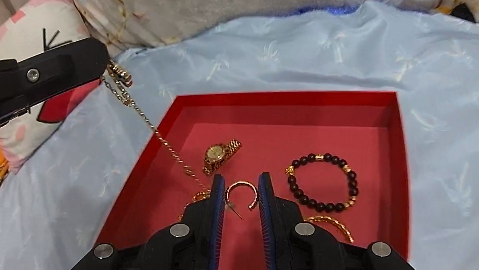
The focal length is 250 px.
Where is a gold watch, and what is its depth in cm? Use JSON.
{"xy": [217, 154], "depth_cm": 25.4}
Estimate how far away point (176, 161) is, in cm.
28.5
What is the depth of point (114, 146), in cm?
33.9
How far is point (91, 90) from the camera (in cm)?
47.1
